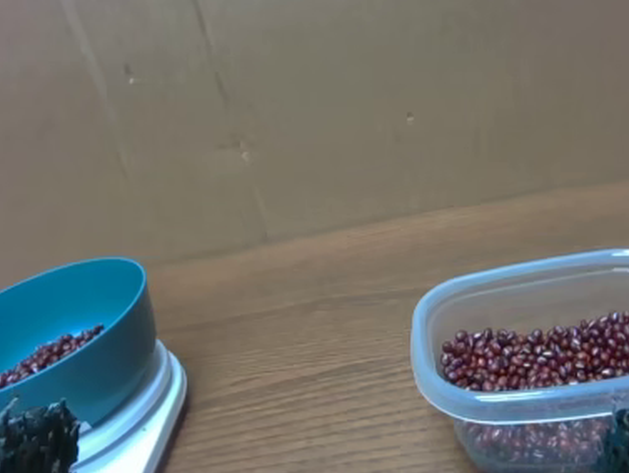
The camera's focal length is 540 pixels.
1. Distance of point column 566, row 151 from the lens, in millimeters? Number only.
568
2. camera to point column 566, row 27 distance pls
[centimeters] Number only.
52.0
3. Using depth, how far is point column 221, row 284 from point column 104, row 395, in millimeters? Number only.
253
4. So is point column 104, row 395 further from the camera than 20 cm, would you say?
yes
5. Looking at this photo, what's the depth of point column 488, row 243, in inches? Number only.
20.5
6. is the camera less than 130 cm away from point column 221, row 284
yes
